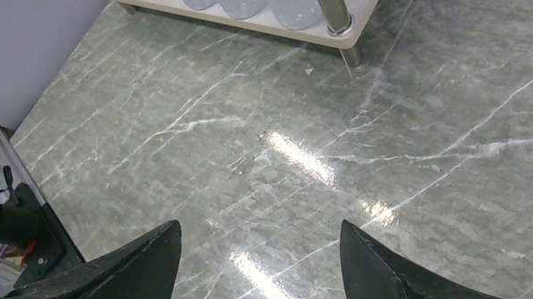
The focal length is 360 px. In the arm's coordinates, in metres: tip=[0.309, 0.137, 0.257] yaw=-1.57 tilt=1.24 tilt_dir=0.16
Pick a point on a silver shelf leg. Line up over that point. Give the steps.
Silver shelf leg: at (334, 16)
Going straight down, the gripper lands at: (367, 275)
Offset right in the picture ≈ 0.005 m, ignoring height (the point only appears left of the landing spot because of the viewpoint)
Offset up in the picture ≈ 0.250 m
Picture right, in the arm's axes = (cos(yaw), sin(yaw)) = (cos(-1.57), sin(-1.57)) = (0.001, -1.000)
Picture up, in the arm's axes = (-sin(yaw), cos(yaw)) = (1.000, 0.001)
Move = offset right · picture right + offset up · picture up = 0.005 · (0.001, -1.000) + 0.250 · (1.000, 0.001) = (0.250, -0.005) m
Goal = tip + move = (0.309, 0.137) + (0.250, -0.005) = (0.559, 0.132) m
Length of the move = √(0.250² + (-0.005)²) = 0.250 m
Lined up already (within 0.02 m)? 0.250 ≥ 0.02, so no
